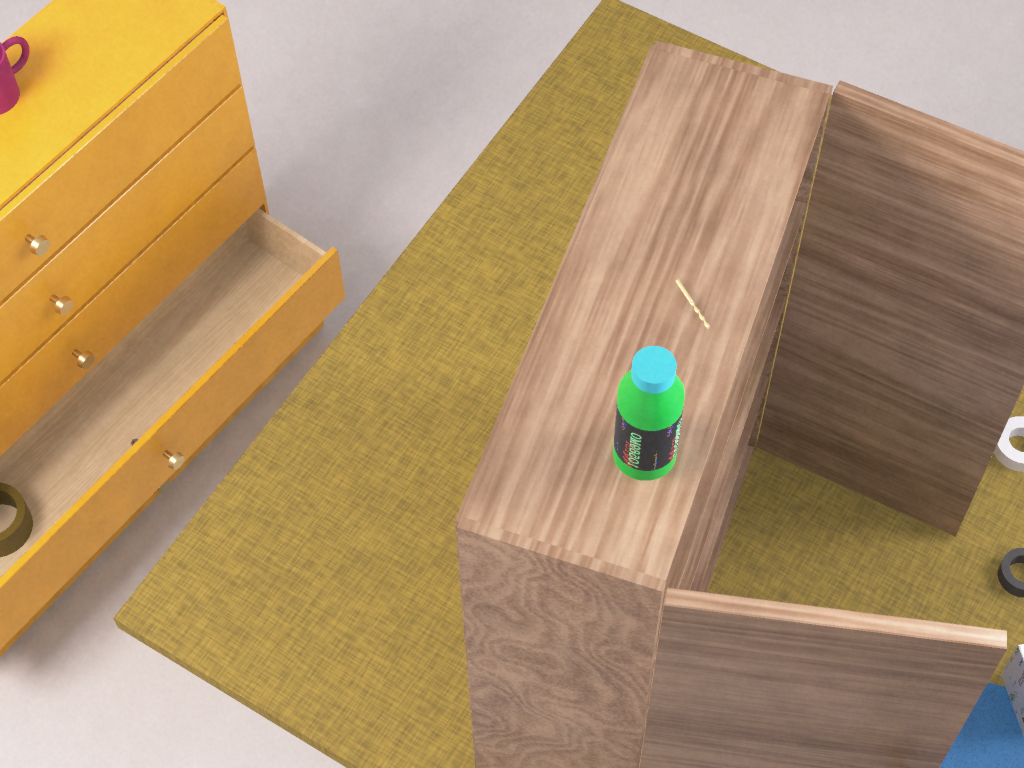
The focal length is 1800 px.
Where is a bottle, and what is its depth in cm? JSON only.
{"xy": [648, 415], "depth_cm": 123.4}
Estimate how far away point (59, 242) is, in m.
2.411
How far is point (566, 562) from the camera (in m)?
1.278
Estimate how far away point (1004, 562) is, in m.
1.924
